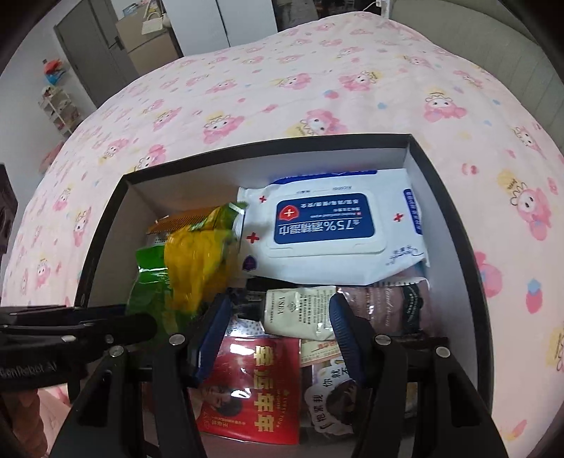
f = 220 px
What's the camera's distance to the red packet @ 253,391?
12.8 cm
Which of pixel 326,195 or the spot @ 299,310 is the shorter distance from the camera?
The spot @ 299,310
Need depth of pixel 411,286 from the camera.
13.5 cm
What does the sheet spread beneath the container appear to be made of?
The sheet appears to be made of fabric.
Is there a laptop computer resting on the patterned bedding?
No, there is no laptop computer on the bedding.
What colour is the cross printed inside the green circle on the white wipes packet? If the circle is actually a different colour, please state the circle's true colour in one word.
Red
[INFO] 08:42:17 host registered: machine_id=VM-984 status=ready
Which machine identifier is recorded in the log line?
The machine identifier recorded in the log line is VM-984.
